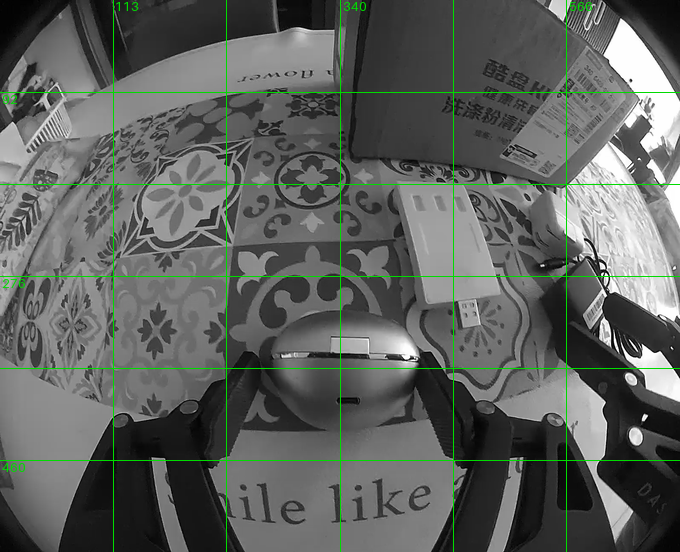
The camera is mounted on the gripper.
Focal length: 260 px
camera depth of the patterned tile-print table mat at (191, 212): 14.9 centimeters
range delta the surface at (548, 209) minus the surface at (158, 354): 2.1 centimeters
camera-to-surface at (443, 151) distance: 15.8 centimeters
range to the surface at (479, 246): 13.2 centimeters
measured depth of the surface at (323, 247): 14.5 centimeters
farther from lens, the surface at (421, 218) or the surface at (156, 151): the surface at (156, 151)
